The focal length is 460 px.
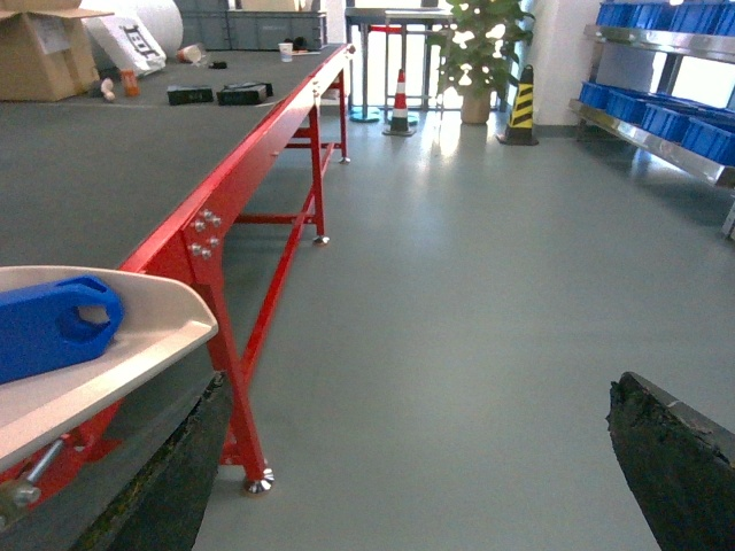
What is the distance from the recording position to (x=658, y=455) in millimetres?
82

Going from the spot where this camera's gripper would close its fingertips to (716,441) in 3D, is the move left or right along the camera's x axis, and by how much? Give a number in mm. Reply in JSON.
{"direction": "right", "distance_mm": 49}

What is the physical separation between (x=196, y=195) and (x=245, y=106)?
75.1cm

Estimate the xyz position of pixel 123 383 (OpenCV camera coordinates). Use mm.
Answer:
(-128, 51, 233)

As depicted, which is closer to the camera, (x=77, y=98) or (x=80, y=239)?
(x=80, y=239)

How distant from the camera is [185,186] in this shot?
32.20 inches

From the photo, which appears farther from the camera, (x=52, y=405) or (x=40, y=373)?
(x=40, y=373)

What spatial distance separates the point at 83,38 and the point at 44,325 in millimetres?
1817

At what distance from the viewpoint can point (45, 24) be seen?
4.655ft

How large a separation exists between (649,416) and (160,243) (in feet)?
2.143

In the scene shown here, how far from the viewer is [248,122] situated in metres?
1.224

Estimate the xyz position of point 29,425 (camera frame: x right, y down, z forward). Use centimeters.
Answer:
(-15.5, 6.4, 20.6)

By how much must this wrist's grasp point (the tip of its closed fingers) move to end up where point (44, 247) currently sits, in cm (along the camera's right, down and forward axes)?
(-46.5, -7.4, 53.0)

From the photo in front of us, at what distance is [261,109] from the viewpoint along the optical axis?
135.2 centimetres

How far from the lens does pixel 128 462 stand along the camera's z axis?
70 mm

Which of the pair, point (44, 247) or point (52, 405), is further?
point (44, 247)

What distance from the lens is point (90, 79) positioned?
1642 millimetres

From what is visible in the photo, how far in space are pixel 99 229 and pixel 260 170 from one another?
0.486 meters

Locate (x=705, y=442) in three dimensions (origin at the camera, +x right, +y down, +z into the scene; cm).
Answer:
(5.6, 2.7, 7.6)

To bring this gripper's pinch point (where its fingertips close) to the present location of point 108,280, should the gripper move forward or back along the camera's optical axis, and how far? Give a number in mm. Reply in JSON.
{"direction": "forward", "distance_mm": 190}

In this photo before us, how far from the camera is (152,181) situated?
83.9cm

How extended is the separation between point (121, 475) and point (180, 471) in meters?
0.010

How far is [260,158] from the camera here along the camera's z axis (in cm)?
110.0

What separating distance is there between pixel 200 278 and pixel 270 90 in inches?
40.63

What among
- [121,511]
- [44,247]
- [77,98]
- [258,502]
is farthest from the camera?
[77,98]

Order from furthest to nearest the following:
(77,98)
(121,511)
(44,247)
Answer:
(77,98), (44,247), (121,511)

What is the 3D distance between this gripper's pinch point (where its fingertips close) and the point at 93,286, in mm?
257
